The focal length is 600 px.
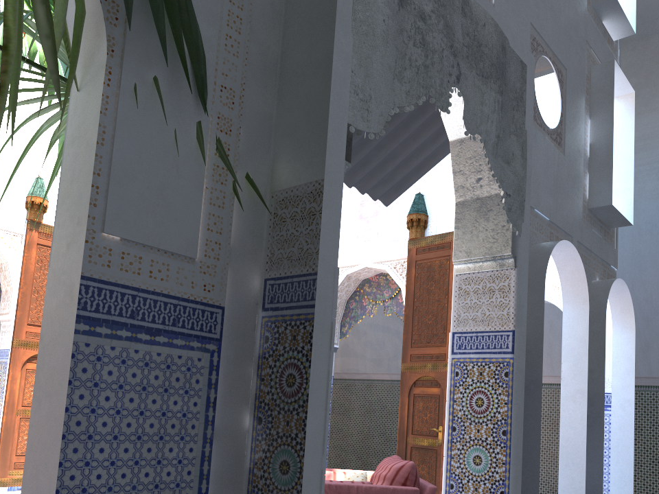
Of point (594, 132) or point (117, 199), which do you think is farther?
point (594, 132)

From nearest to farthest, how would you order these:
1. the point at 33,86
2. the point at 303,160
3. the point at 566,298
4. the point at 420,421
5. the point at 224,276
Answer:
the point at 224,276 < the point at 303,160 < the point at 566,298 < the point at 420,421 < the point at 33,86

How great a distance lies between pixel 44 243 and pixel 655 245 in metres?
6.18

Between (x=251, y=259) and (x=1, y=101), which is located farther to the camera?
(x=251, y=259)

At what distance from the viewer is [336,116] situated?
5.30 ft

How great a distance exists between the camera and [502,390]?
7.52 ft

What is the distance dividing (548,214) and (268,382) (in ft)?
7.66

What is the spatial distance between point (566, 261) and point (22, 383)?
190 inches

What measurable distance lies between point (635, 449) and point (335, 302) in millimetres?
5742

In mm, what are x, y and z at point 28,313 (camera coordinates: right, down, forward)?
(-2824, 626, 5628)

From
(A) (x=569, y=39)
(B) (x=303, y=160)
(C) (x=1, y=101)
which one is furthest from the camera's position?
(A) (x=569, y=39)

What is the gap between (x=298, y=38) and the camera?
74.3 inches

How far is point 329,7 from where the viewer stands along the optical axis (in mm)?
1826

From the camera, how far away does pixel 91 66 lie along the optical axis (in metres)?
1.33

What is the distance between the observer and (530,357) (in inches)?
113

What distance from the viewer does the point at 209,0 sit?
5.64 feet

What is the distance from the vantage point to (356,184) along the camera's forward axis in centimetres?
332

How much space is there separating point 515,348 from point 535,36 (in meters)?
1.99

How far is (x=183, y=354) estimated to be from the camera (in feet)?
4.90

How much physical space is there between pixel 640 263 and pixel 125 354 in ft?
20.7

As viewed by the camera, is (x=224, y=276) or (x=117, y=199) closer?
(x=117, y=199)

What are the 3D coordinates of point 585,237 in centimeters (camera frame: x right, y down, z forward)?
(162, -6, 387)

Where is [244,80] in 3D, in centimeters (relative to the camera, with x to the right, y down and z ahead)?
(-24, -46, 179)
